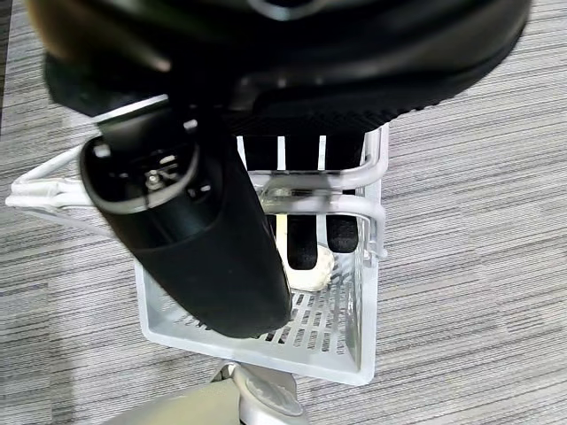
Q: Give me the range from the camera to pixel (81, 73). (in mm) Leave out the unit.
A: 46
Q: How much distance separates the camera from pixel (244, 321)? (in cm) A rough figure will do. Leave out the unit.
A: 9
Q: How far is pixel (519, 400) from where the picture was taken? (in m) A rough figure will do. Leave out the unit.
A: 0.54
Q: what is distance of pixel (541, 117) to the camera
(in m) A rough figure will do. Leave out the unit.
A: 0.69
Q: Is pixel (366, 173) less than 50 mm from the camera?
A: No.
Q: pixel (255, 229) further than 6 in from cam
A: No.
